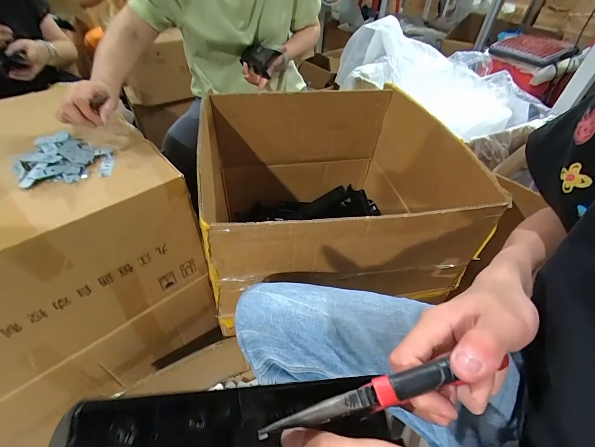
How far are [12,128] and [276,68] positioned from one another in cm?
63.9

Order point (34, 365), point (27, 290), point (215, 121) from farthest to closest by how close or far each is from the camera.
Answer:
1. point (215, 121)
2. point (34, 365)
3. point (27, 290)

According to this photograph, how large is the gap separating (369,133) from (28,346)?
92.4cm

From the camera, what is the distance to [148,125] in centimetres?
154.5

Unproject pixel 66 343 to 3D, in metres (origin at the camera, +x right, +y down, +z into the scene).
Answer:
(-0.409, 0.212, 0.544)

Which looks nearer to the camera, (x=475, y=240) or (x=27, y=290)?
(x=27, y=290)

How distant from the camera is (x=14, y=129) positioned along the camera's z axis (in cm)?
64.3

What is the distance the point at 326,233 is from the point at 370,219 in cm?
7.3

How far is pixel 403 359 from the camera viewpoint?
197 mm

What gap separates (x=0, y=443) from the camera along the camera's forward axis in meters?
0.56

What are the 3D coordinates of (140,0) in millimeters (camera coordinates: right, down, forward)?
(-351, -497, 687)

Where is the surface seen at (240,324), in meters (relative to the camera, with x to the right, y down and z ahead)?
(-0.081, 0.144, 0.442)

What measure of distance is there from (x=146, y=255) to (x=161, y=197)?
12.2cm

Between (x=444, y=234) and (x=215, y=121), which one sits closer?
(x=444, y=234)

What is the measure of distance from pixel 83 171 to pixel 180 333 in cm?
45.2

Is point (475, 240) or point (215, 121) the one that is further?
point (215, 121)

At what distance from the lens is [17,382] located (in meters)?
0.51

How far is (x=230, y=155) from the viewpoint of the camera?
0.99 metres

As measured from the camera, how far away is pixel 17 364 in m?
0.50

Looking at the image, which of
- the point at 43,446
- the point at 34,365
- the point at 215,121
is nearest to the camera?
the point at 34,365

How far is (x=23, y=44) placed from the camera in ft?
2.87

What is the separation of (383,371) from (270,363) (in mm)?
164

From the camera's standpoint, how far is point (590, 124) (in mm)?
276
